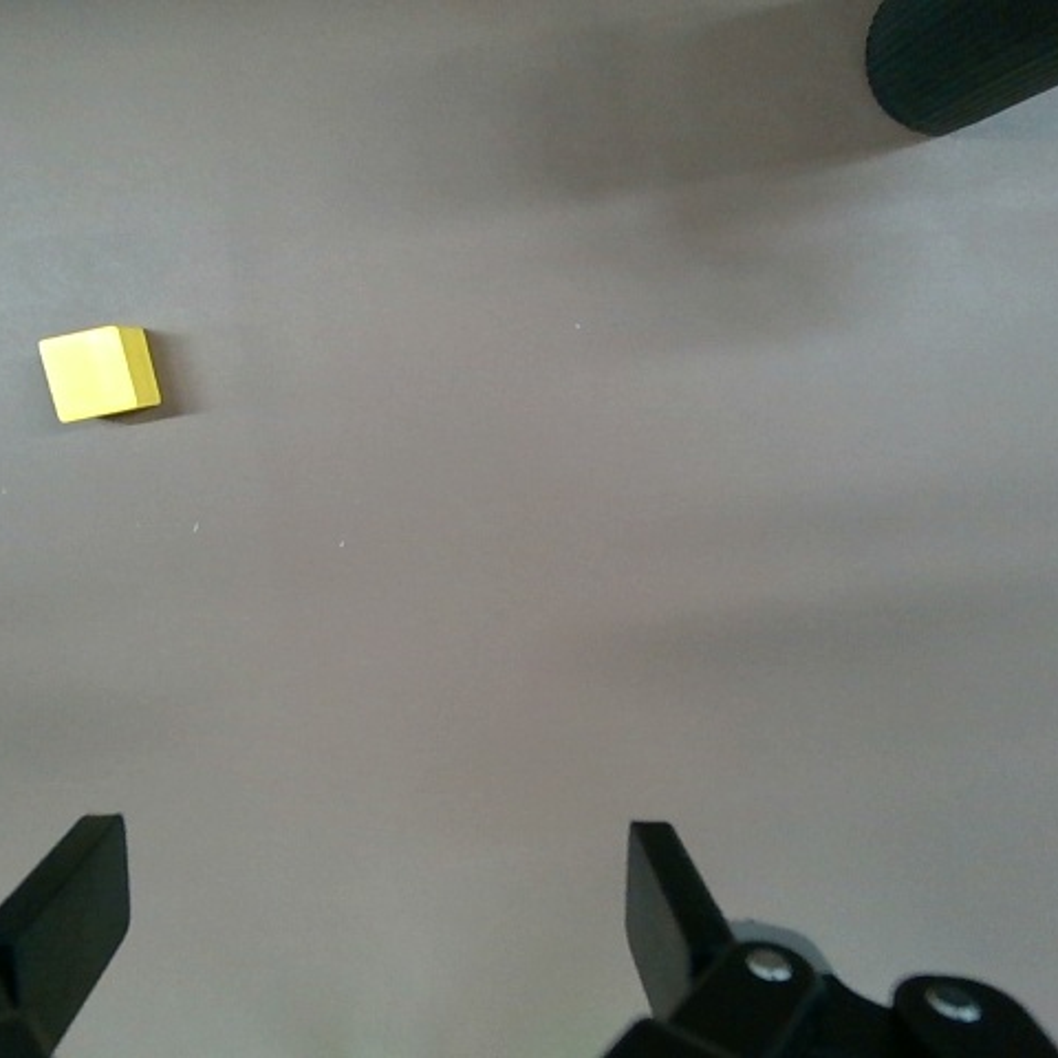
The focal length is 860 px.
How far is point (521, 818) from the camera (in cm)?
61.0
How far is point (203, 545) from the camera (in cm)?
57.3
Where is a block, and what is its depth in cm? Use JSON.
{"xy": [93, 371], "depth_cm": 50.4}
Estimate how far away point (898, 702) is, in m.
0.59
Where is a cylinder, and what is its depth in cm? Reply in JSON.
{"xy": [990, 56], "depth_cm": 39.6}
